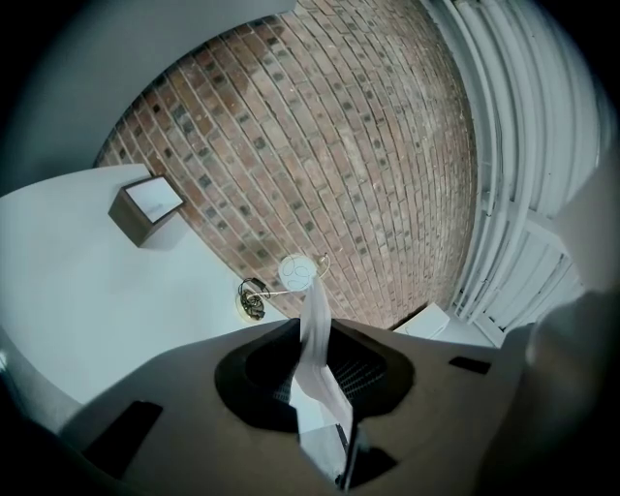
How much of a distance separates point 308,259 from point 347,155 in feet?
1.38

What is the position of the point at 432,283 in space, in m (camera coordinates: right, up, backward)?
(1.191, -0.361, -1.161)

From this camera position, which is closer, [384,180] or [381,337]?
[381,337]

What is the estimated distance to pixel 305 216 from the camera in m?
0.58

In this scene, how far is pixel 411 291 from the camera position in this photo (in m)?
1.09

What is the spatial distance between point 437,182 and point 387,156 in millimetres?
420

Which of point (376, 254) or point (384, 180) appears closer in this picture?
point (384, 180)

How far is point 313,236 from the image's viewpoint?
0.63 m

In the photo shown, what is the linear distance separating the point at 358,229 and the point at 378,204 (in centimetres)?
14.6

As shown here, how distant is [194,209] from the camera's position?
0.46 meters

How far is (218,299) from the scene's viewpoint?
452 mm

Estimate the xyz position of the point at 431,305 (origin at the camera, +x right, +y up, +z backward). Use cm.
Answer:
(130.1, -63.8, -124.3)

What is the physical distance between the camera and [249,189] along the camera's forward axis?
0.48m

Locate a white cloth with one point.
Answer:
[315,325]

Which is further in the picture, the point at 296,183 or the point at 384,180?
the point at 384,180

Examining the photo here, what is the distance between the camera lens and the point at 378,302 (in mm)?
1025

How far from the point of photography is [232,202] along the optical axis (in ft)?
1.60

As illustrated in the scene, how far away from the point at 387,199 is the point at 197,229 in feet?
2.75
